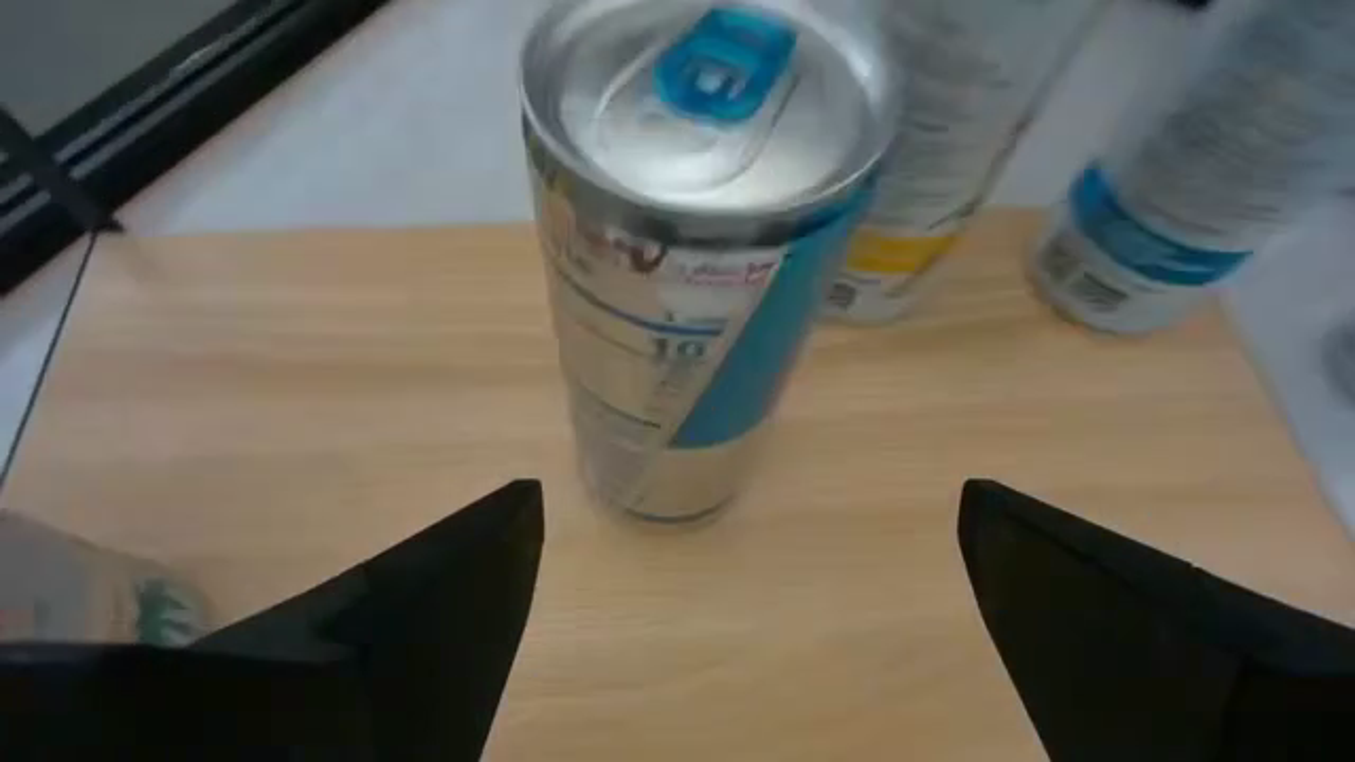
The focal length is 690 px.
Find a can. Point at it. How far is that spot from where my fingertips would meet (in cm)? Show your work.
Where the fingertips would meet: pixel (747, 508), depth ~ 11.0 cm
Can: pixel (1231, 155), depth ~ 17.8 cm
Forward = object depth - fingertip depth = 17.8 - 11.0 = 6.8 cm
Right of the fingertips ~ 13.4 cm
Down from the fingertips ~ -8.0 cm
Straight-line distance = sqrt(forward**2 + right**2 + down**2) = sqrt(6.8**2 + 13.4**2 + (-8.0)**2) = 17.0 cm
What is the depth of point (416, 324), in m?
0.231
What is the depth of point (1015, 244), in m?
0.263
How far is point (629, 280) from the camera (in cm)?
10.0
